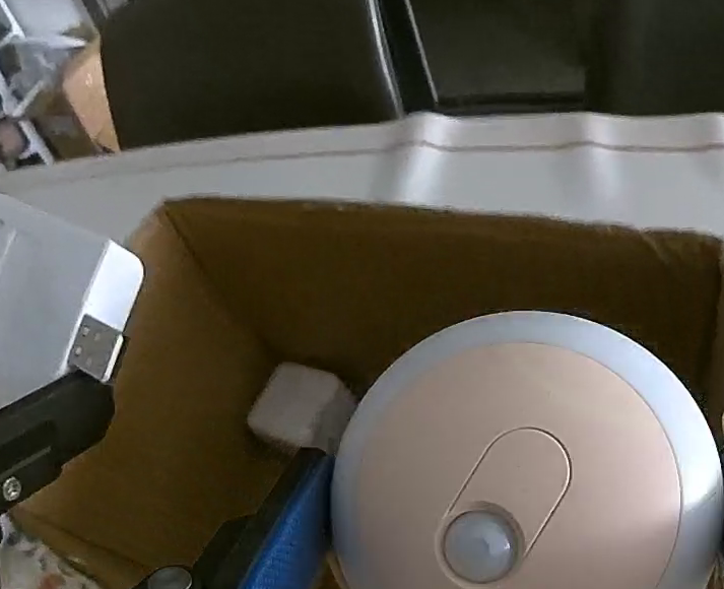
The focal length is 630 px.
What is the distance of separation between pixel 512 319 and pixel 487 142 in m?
0.362

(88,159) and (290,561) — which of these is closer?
(290,561)

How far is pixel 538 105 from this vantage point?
1492mm

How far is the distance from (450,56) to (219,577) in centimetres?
184.3

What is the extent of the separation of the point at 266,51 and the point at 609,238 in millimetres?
455

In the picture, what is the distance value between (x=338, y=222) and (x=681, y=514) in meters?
0.165

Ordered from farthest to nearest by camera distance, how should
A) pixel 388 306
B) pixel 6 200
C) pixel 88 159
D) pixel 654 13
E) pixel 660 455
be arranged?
1. pixel 88 159
2. pixel 654 13
3. pixel 388 306
4. pixel 6 200
5. pixel 660 455

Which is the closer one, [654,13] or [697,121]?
[697,121]

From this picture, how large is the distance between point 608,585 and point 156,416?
23.5 cm

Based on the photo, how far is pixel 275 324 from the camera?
31.5 centimetres

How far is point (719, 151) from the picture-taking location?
366mm

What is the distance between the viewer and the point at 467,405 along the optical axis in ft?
0.321

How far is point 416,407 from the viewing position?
101 mm

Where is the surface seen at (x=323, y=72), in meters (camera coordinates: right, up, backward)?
(-0.041, 0.194, -0.532)

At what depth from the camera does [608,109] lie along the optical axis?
1.911 ft

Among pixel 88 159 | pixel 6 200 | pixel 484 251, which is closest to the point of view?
pixel 6 200

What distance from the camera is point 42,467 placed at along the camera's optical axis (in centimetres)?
11.7

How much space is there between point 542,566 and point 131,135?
0.697m

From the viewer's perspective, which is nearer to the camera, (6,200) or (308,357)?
(6,200)

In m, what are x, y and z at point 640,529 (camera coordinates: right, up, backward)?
(0.041, -0.037, -0.084)

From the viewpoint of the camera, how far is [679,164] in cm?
37.2

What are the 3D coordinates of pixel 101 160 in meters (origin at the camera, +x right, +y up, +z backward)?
(-0.295, 0.142, -0.641)

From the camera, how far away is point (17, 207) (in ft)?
0.531
